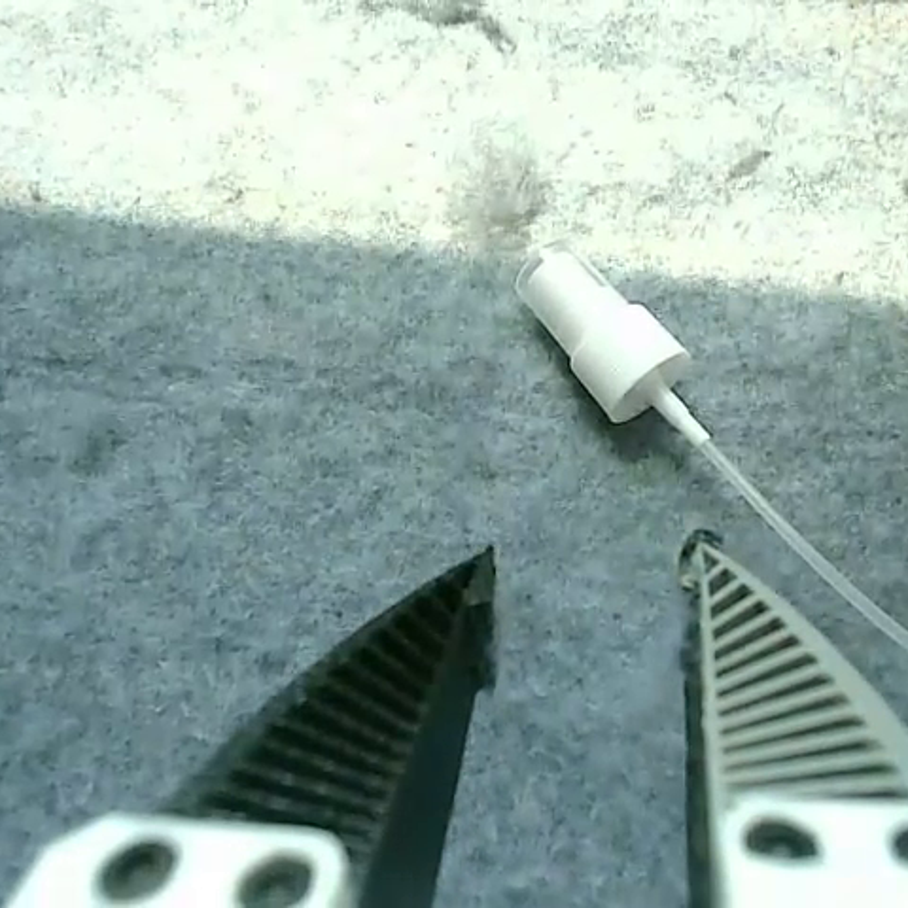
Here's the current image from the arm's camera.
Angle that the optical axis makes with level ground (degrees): 70 deg
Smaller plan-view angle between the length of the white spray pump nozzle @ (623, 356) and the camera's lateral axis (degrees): 55 deg
